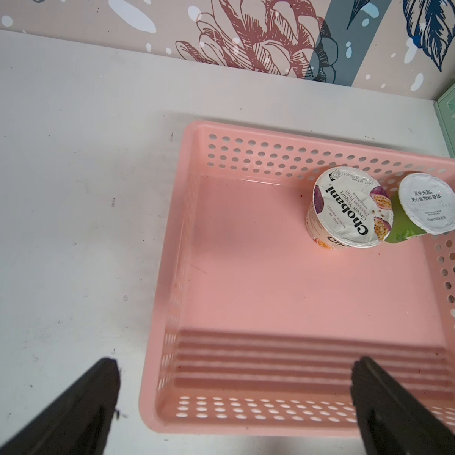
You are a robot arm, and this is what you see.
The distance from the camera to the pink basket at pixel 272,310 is 0.29 m.
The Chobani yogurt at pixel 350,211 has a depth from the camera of 0.28 m.
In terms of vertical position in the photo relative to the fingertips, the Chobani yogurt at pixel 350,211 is further up.
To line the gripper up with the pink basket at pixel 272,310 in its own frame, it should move 0.04 m right and 0.13 m down.
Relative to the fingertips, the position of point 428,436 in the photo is lower.
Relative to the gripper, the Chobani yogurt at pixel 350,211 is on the right.
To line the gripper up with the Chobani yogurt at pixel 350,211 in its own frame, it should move 0.13 m right and 0.03 m down.
